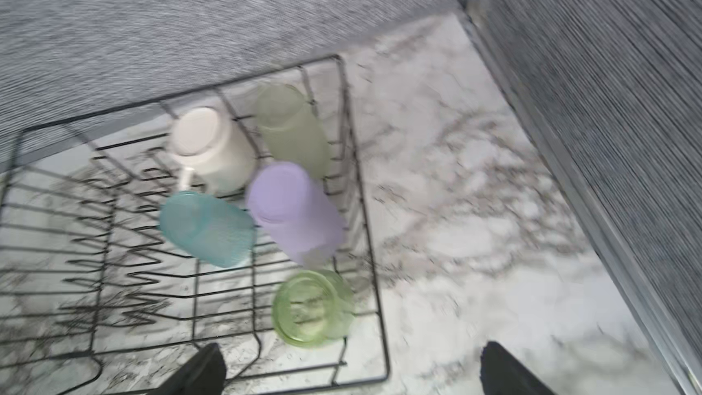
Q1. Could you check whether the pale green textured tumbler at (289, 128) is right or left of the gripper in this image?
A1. left

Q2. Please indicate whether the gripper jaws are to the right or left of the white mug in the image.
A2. right

